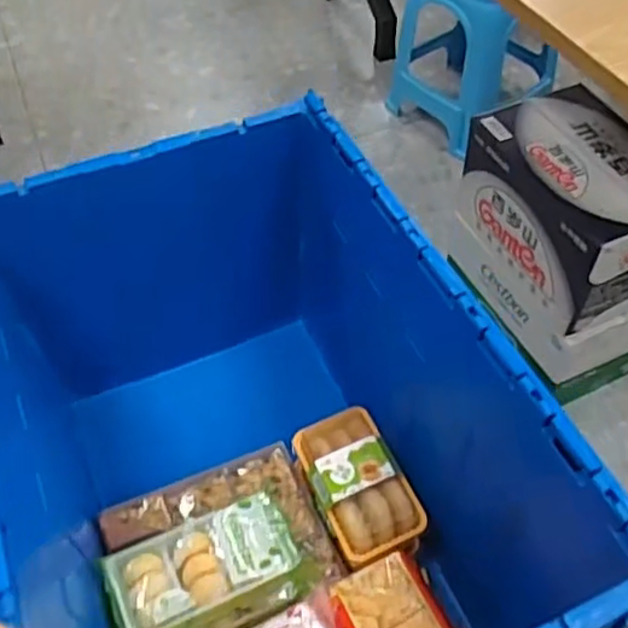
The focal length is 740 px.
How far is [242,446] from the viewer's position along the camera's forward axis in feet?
3.535

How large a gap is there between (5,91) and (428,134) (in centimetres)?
145.5

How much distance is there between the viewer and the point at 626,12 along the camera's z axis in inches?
43.83

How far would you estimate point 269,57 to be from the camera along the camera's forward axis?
2.433 meters

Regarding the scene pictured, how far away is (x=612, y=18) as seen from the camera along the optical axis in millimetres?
1120

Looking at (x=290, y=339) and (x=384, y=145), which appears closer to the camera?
(x=290, y=339)

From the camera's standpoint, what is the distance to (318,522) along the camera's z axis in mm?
803

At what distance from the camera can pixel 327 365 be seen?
103.8cm

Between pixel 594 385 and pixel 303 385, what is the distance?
29.93 inches

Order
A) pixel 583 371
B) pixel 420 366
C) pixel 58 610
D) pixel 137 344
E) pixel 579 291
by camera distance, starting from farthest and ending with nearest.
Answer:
1. pixel 583 371
2. pixel 579 291
3. pixel 137 344
4. pixel 420 366
5. pixel 58 610

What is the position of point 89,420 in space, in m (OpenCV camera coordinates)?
(-0.306, 0.146, 1.020)

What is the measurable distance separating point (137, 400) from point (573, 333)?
82.4 cm

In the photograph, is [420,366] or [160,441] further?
[160,441]

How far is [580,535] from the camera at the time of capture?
71.4 cm

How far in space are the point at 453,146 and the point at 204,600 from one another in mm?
1714

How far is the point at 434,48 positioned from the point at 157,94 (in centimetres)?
91.4

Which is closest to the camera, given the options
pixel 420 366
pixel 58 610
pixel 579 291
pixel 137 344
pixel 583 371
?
pixel 58 610

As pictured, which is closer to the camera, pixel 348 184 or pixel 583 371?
pixel 348 184

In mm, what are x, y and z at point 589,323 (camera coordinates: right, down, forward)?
(527, 17, 1389)

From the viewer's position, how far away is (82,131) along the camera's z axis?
2171mm

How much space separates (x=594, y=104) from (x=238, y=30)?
1564mm

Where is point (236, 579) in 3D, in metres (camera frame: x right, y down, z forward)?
(-0.070, 0.239, 0.671)

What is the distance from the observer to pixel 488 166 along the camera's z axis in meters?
1.403
